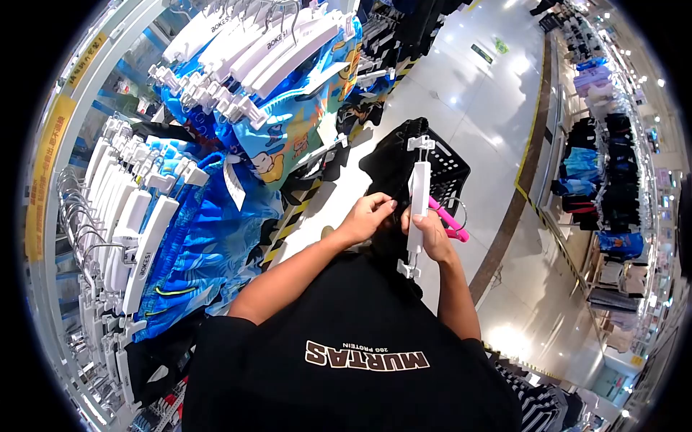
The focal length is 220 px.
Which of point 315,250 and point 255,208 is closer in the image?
point 315,250

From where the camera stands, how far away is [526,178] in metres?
1.882

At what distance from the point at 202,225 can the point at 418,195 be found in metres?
0.358

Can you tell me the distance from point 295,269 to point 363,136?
56.24 inches

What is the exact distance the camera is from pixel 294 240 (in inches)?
59.41

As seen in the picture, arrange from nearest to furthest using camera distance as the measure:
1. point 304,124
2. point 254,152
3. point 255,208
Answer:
1. point 254,152
2. point 304,124
3. point 255,208

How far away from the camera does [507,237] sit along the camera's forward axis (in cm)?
183.6

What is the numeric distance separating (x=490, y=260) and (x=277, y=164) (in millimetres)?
2020

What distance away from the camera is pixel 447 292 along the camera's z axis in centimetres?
40.0

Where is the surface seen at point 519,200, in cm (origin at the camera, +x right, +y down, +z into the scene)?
(169.6, -32.0, 189.8)

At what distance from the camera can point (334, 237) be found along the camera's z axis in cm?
38.0

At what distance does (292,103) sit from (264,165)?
0.358 feet

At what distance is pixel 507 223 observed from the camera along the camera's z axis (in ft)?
5.996

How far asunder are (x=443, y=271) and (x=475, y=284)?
1.704 m

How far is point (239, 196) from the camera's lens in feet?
0.989

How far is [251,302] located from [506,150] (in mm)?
2459

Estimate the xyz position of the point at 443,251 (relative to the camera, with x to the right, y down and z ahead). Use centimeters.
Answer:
(14.4, 3.6, 36.1)

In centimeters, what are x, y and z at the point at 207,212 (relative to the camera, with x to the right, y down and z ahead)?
(-23.6, -2.8, 28.2)

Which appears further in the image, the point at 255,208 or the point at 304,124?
the point at 255,208

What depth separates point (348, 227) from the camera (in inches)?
15.17

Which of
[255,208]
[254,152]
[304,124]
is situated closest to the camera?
[254,152]

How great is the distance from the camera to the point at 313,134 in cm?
41.9

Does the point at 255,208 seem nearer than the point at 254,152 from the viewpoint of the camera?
No
